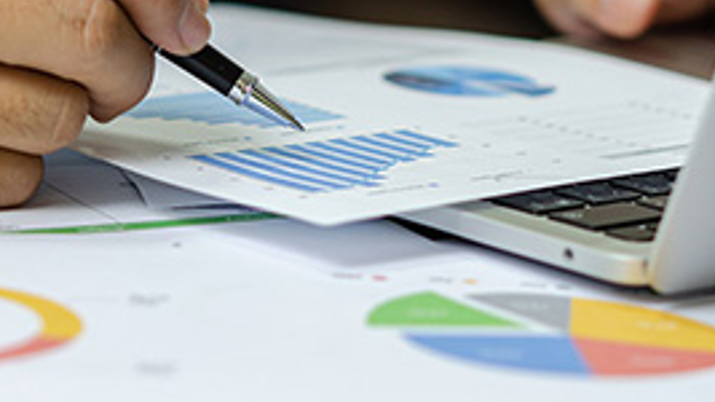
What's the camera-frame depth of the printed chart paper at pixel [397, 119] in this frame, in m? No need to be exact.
0.66 meters.
